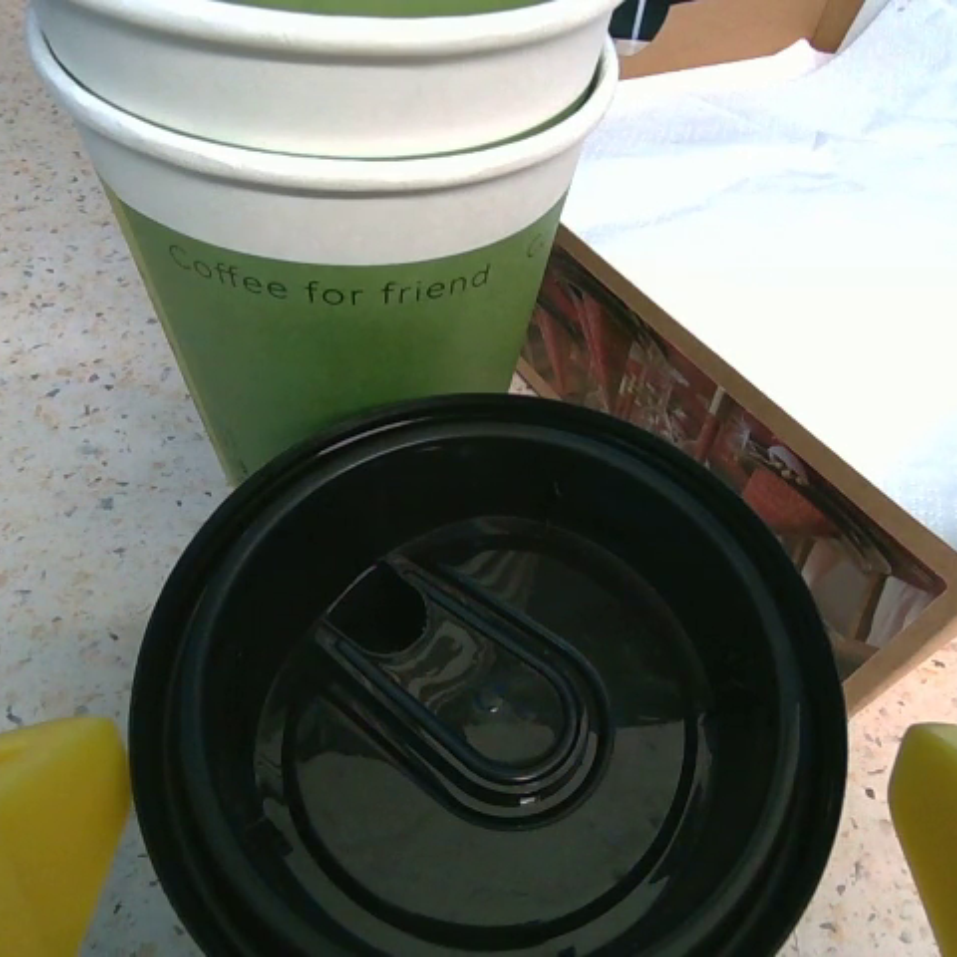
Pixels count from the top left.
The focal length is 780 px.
gripper left of the box located at (x=816, y=260)? -> Yep.
For the box located at (x=816, y=260), the stationary target, which direction must the coffee cup located at (x=489, y=688) be moved horizontally in the image? -> Right.
hey, quick one: if someone slid the box located at (x=816, y=260) over to the coffee cup located at (x=489, y=688), would it be getting closer to the camera or farther from it? -> Closer.
To put the box located at (x=816, y=260) at the coffee cup located at (x=489, y=688), which way in the frame must it move? Answer with up or down. -> Down.
